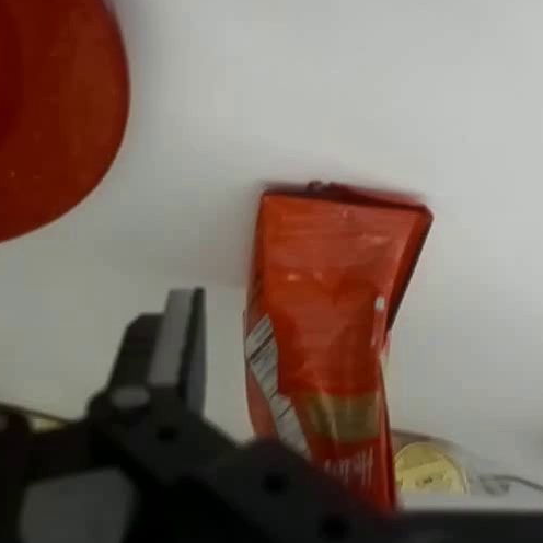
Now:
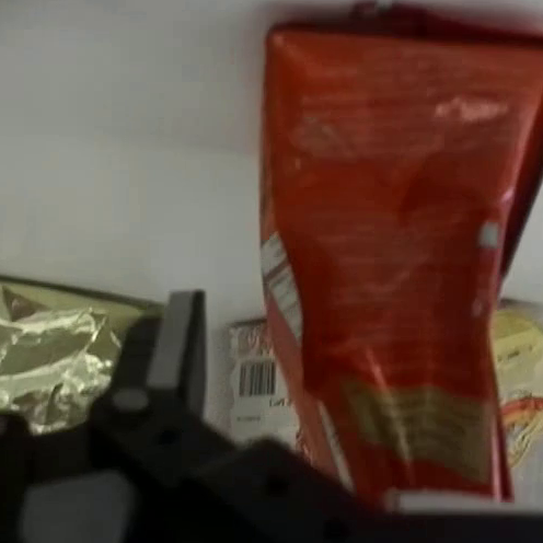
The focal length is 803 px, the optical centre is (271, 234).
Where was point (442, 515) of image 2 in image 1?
on the gripper
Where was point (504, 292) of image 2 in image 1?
[420, 427]
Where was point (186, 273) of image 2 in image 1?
hidden
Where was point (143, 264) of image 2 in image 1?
hidden
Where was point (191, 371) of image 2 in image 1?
on the gripper
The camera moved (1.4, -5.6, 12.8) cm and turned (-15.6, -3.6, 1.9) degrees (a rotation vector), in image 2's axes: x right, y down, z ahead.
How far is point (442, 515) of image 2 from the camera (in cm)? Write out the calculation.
Match in image 1: it moves with the camera, so can't triangulate
Estimated depth: about 9.7 cm
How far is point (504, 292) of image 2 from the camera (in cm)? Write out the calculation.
Match in image 1: (420, 427)
Lens distortion: small
With the camera's turn undone = (420, 427) rotated by (15.6, 3.6, -1.9) degrees = (471, 200)
Parallax in y = 200 - 292 = -92 px
Pixels from centre = 200 - 234 = -34 px
Depth = (focal length * move down - pixels from centre * move ahead) / parallax = (803 * (-5.6) - (-34) * 12.8) / (-92) = (-4496.8 - (-435.2)) / (-92) = -4061.6 / (-92) = 44.1 cm
